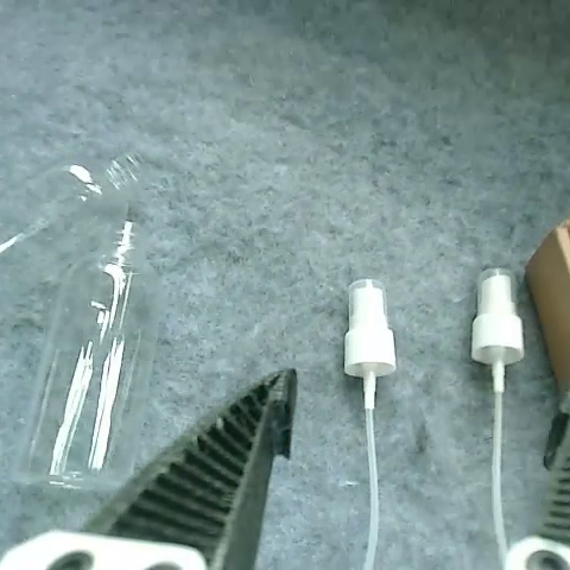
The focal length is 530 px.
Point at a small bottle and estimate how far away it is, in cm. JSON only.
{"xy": [96, 362], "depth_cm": 23.7}
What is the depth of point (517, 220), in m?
0.288
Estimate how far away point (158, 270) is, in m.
0.258
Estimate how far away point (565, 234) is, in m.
0.239
